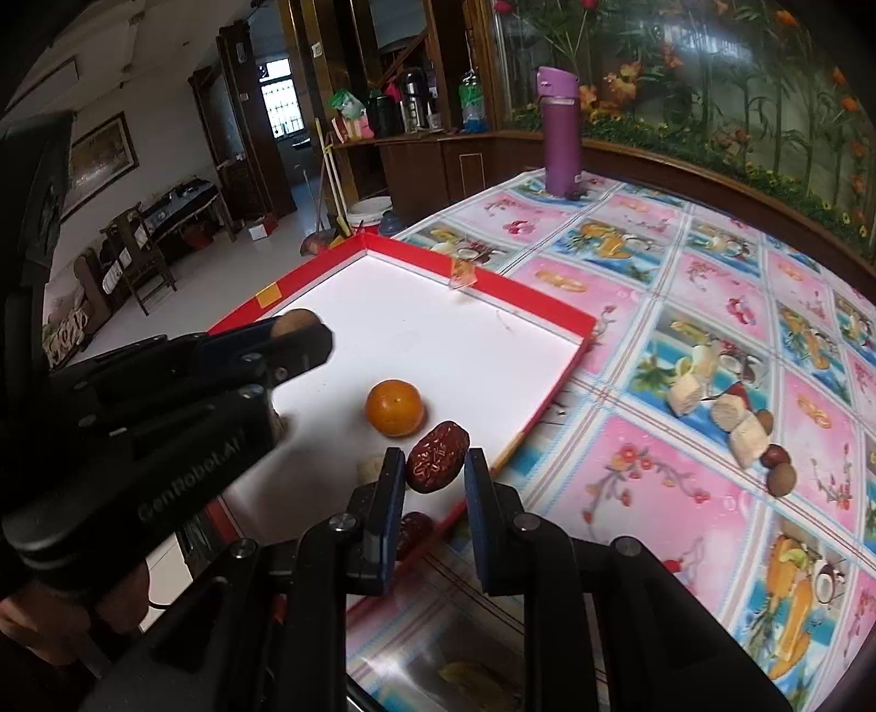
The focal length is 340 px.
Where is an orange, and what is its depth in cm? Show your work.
Pixel: (395, 408)
Edges: (365, 409), (426, 409)
Apparent size = 426 - 365 = 61 px
Real size ≈ 3.4 cm
Depth = focal length × real size / apparent size = 340 × 3.4 / 61 = 19.0 cm
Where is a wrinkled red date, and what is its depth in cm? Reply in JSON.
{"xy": [437, 456], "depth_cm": 11.4}
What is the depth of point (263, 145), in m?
2.563
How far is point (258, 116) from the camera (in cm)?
233.5
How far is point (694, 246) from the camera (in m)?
0.329
